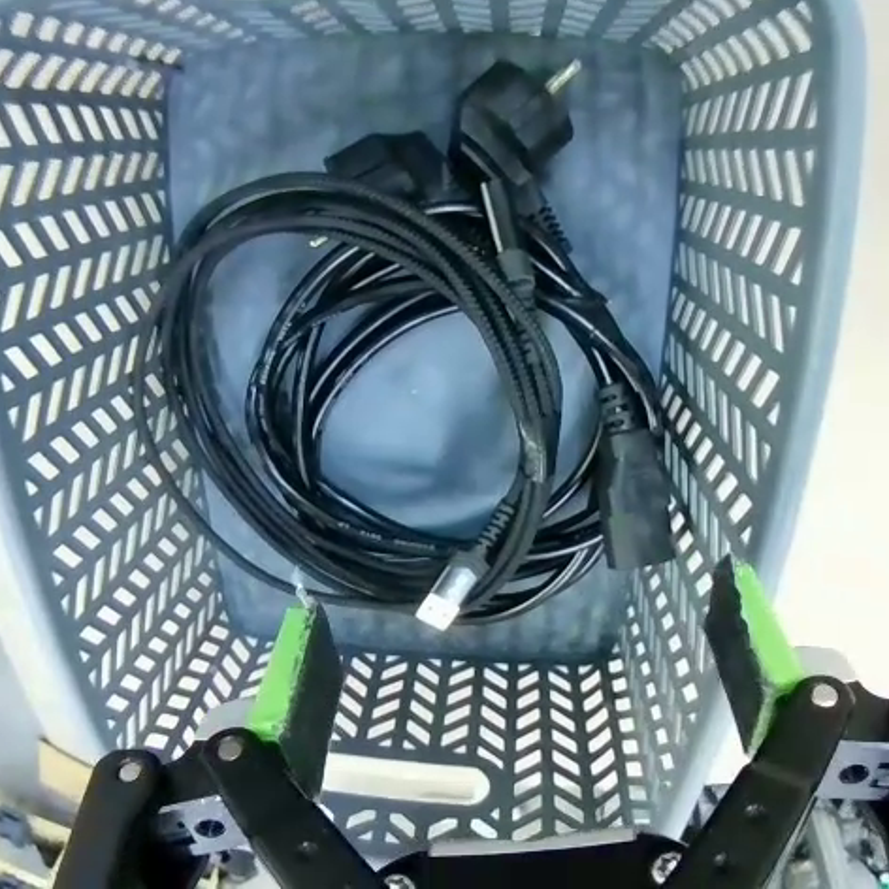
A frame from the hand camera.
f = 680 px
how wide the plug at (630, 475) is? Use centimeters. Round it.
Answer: ~2 centimeters
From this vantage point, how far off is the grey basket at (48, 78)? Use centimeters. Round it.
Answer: ~17 centimeters
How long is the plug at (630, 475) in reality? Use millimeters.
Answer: ~59 millimeters
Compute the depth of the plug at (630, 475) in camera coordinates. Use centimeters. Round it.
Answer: ~21 centimeters
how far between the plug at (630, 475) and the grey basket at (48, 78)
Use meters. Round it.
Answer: ~0.22 meters
